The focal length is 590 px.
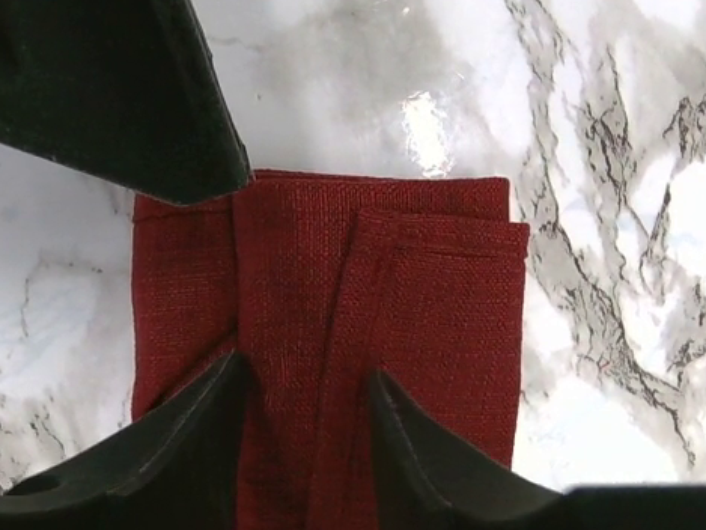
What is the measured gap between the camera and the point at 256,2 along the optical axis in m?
0.168

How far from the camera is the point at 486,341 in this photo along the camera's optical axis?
16.5 cm

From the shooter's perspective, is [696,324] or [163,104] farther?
[696,324]

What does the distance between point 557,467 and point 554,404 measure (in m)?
0.019

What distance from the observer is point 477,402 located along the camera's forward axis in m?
0.165

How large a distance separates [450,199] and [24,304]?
0.122 m

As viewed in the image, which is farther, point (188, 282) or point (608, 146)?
point (608, 146)

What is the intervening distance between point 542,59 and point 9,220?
0.158 meters

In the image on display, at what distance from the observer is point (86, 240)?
0.162 m

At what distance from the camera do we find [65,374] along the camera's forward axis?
16.1 cm

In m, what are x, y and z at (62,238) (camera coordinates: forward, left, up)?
(0.162, 0.081, 0.007)

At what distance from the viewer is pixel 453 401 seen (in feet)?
0.535

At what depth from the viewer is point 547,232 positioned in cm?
17.6

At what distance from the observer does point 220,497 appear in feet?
0.377

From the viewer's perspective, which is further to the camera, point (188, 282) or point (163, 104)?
point (188, 282)

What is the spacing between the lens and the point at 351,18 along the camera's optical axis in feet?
0.558

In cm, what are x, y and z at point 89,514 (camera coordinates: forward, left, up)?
(5.7, 2.7, -2.5)

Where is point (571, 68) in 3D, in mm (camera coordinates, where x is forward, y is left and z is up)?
(177, -63, 56)

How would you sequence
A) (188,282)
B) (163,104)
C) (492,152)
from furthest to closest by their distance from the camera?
(492,152) > (188,282) > (163,104)

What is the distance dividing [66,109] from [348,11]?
110 millimetres

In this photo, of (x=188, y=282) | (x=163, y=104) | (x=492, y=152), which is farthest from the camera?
(x=492, y=152)

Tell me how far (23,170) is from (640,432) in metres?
0.195

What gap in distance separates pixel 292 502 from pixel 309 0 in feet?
0.456
